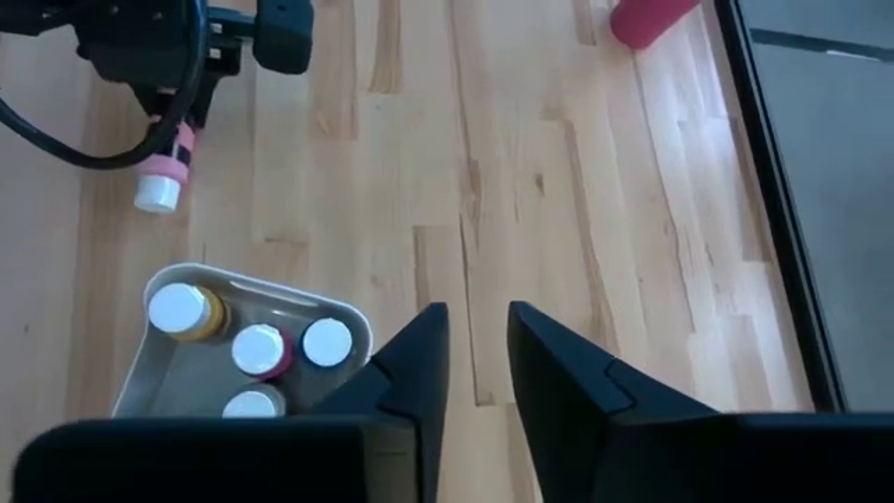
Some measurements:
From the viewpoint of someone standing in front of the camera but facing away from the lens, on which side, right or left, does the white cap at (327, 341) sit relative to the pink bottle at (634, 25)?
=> Left.
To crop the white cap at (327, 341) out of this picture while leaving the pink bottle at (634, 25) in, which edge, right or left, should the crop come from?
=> Left.
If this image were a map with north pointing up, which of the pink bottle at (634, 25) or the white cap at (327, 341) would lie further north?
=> The pink bottle.
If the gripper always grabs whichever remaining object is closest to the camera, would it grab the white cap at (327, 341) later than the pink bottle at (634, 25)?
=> No.
